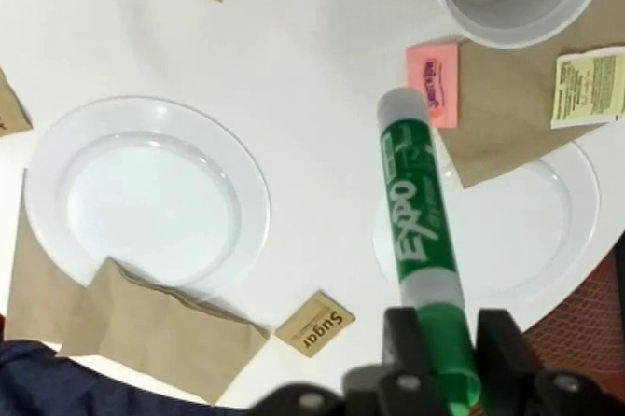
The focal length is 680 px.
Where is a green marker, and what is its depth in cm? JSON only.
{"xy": [425, 264], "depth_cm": 18.6}
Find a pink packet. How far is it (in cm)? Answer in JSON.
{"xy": [434, 56], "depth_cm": 47.9}
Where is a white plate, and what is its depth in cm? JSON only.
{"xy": [144, 177], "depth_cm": 51.6}
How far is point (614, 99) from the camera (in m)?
0.505
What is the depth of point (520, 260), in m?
0.591
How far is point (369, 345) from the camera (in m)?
0.640
